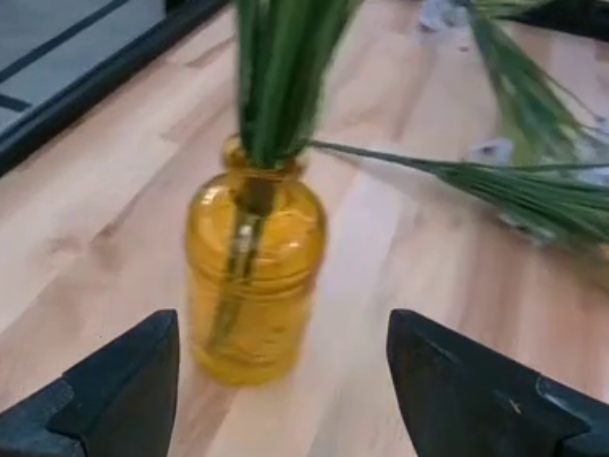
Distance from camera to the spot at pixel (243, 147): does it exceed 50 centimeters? No.
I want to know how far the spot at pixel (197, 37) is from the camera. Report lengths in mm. 551 millimeters.
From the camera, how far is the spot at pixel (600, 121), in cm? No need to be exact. 52 centimeters.
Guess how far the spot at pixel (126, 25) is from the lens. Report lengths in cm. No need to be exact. 243 centimeters.
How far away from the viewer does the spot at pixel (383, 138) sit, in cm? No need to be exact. 46 centimeters.
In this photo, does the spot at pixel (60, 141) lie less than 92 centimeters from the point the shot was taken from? Yes.
